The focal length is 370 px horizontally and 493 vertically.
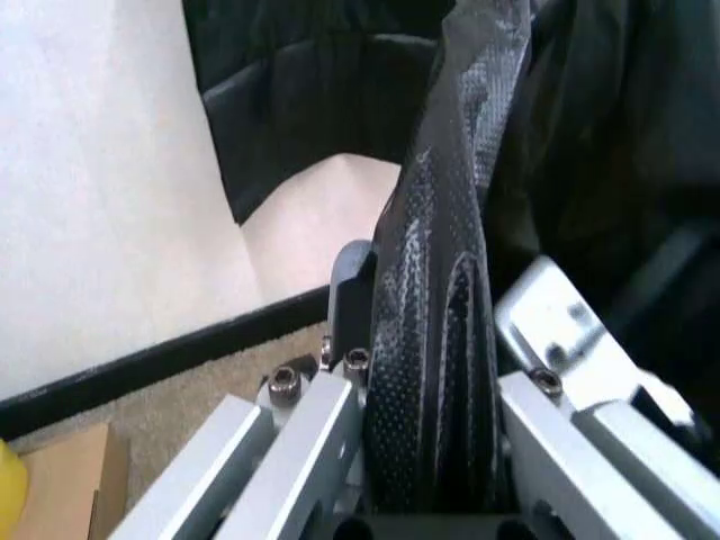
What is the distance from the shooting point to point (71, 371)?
493 millimetres

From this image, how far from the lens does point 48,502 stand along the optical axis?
388mm

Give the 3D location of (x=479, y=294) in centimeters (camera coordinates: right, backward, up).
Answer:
(2.7, -8.0, -0.4)

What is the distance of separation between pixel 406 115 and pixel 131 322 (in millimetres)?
418

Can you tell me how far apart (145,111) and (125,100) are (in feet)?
0.063

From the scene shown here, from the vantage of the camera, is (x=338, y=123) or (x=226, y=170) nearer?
(x=226, y=170)

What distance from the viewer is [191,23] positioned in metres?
0.305

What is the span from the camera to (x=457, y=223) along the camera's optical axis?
0.270 ft

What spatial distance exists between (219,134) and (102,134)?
0.136m

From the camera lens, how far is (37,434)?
0.500 metres

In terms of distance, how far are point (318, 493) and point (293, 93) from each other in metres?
0.391

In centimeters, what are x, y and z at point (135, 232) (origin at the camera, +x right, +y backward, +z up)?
(-27.0, -43.8, 3.7)

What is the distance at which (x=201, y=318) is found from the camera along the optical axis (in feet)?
1.744

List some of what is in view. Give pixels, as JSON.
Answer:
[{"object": "film", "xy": [443, 326]}]

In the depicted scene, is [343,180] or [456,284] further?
[343,180]

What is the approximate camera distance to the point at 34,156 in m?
0.367

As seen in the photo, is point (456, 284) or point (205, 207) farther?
point (205, 207)

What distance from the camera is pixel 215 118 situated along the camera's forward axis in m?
0.346
